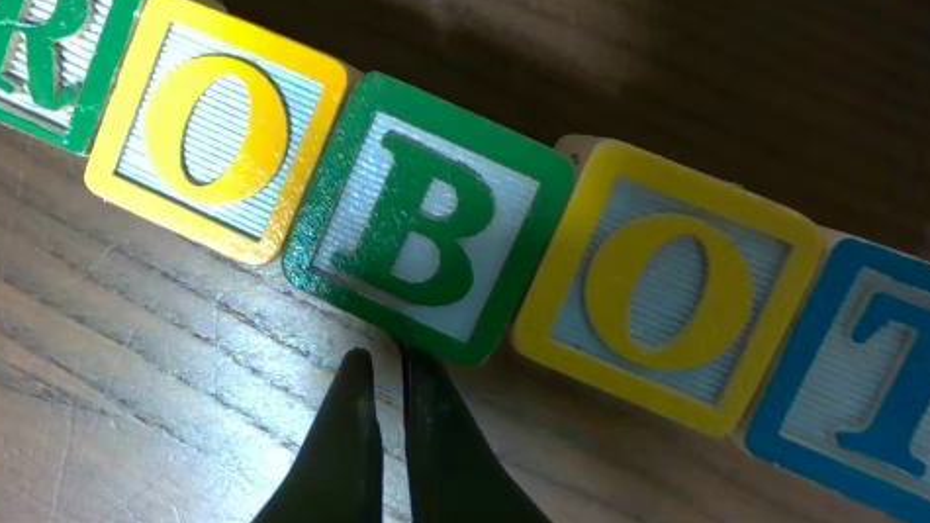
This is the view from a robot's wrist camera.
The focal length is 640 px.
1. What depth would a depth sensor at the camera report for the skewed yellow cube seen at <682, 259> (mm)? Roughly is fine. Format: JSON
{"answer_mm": 78}
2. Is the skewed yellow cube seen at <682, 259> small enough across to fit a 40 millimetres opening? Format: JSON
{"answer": true}
